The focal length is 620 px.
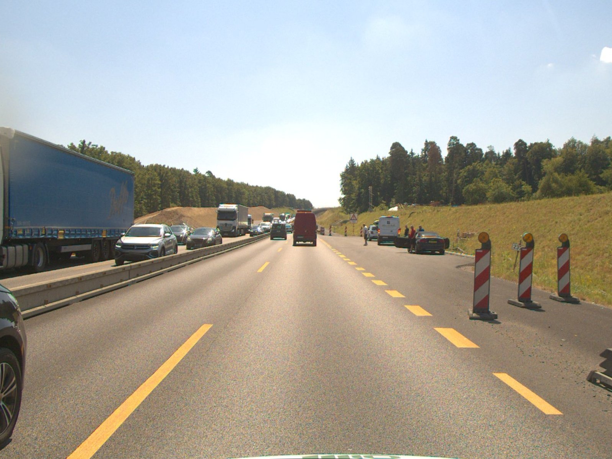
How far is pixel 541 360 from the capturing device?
7.29m

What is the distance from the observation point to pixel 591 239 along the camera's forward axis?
24.7 metres

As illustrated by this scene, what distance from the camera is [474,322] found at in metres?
10.4

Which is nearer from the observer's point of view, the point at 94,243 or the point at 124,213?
the point at 94,243

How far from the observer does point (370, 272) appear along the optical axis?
70.2ft

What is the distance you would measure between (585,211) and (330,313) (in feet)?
75.2

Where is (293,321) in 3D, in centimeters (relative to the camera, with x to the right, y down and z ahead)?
(-21, 144, 1024)

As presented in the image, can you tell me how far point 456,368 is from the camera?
6.72 meters

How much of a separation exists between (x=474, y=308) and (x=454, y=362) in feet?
14.1

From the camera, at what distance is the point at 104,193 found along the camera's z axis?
26333mm

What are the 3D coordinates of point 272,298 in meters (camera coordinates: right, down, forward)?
(-0.71, 1.42, 13.46)

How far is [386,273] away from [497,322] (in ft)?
36.0

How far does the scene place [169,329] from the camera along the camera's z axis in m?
9.35

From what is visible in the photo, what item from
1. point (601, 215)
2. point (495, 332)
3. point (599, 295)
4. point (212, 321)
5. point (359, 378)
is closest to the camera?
point (359, 378)

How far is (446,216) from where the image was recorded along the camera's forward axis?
6156 cm

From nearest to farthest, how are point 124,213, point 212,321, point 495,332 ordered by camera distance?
point 495,332 < point 212,321 < point 124,213

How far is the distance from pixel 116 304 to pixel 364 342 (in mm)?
5958

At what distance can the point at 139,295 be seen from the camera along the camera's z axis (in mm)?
13970

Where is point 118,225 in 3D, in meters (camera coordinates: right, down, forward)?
(-8.53, -0.18, 28.24)

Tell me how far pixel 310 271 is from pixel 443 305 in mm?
9846

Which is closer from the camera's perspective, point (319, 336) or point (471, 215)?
point (319, 336)

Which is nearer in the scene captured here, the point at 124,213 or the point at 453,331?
the point at 453,331

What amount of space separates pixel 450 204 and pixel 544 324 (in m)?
56.3
